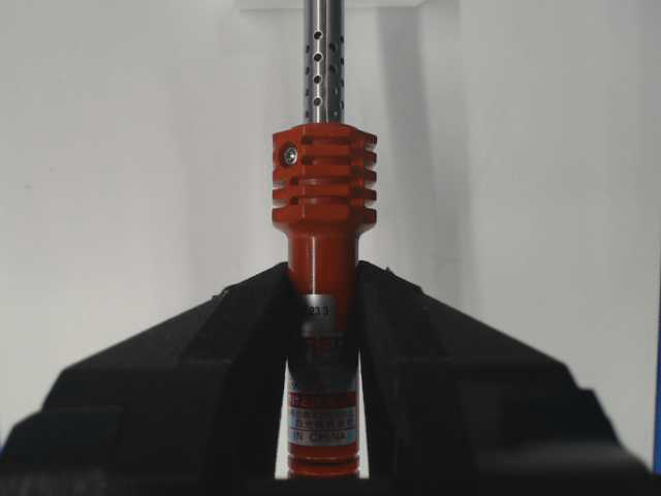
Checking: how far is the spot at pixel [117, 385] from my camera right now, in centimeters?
7.6

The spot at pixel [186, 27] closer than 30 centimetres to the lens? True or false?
true

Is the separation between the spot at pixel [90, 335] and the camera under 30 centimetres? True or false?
true

